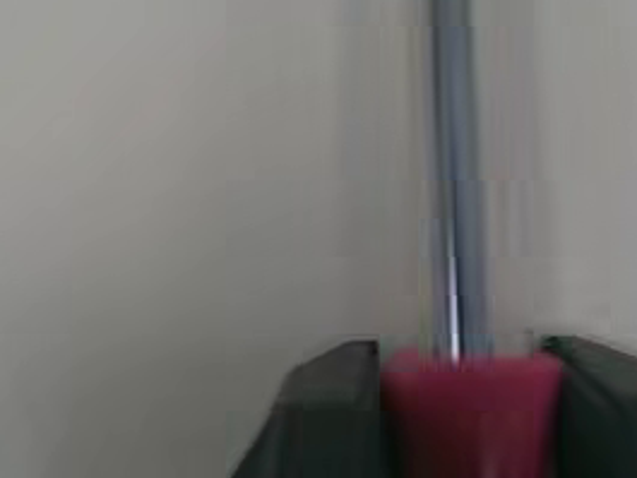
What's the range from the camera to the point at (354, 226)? 106 mm
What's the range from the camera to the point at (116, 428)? 100 mm
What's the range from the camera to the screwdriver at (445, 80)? 104 mm
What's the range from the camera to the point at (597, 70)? 112 mm
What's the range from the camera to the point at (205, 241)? 107 mm
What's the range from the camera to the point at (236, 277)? 105 mm
